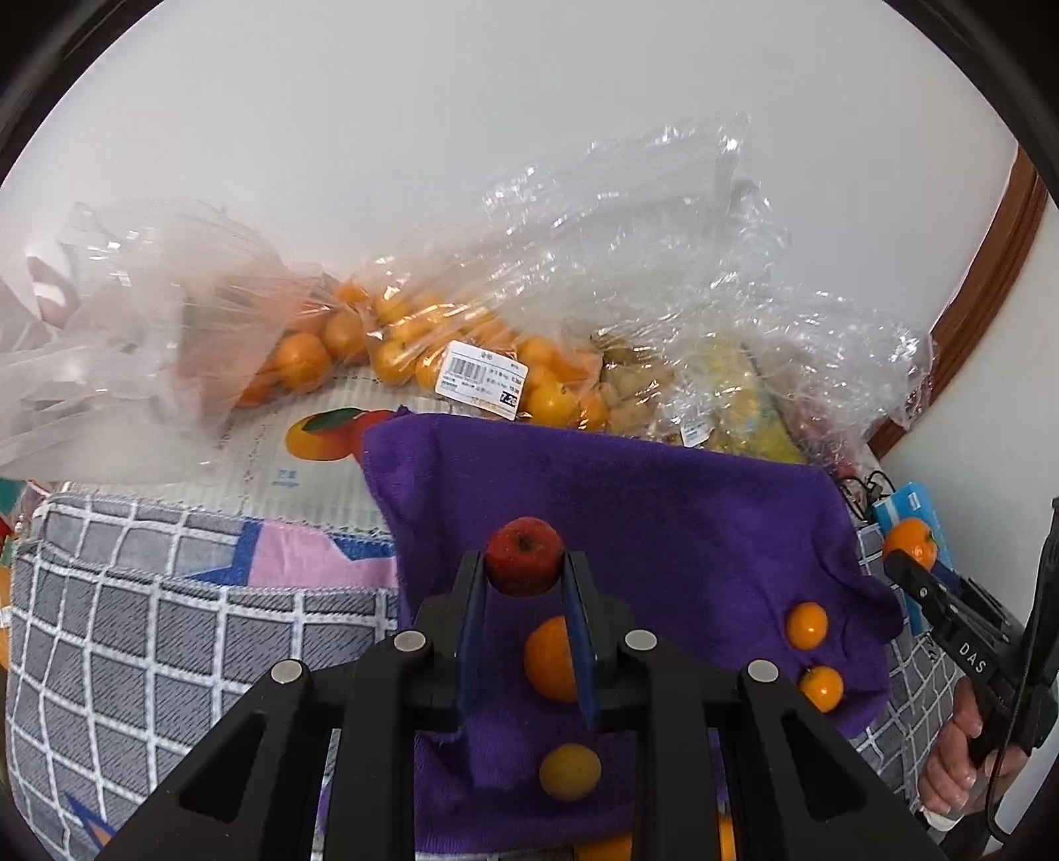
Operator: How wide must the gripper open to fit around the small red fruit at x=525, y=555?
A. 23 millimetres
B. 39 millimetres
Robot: A.
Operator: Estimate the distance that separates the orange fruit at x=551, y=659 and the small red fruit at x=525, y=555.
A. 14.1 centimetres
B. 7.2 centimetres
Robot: B.
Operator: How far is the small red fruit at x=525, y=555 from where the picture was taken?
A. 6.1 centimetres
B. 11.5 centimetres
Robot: B.
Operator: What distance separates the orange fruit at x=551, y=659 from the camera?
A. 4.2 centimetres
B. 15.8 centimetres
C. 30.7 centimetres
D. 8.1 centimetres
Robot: B.
